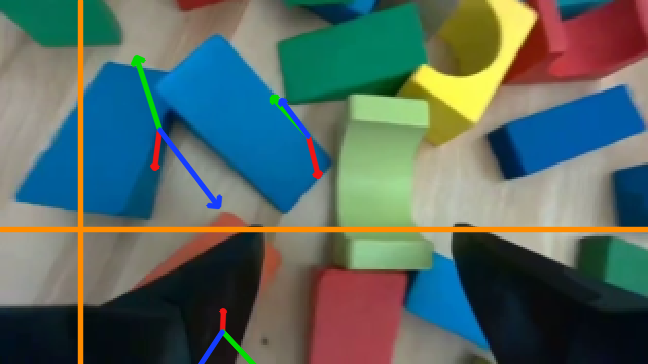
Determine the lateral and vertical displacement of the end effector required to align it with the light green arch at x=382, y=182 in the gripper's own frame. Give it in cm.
right by 1cm and up by 1cm
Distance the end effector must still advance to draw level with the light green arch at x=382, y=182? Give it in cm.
2cm
